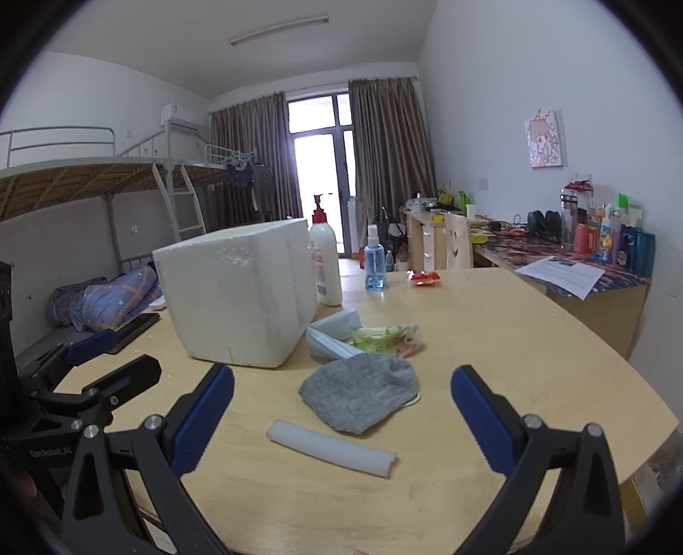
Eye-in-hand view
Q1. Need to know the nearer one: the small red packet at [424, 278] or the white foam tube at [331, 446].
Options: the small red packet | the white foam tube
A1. the white foam tube

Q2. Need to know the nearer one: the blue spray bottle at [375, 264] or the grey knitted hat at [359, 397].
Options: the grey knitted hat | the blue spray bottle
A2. the grey knitted hat

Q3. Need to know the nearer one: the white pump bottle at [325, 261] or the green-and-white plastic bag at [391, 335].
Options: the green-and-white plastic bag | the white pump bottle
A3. the green-and-white plastic bag

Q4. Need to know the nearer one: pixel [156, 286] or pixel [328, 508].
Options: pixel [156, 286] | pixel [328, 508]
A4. pixel [328, 508]

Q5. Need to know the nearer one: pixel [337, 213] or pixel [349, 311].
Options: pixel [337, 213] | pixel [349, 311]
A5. pixel [349, 311]

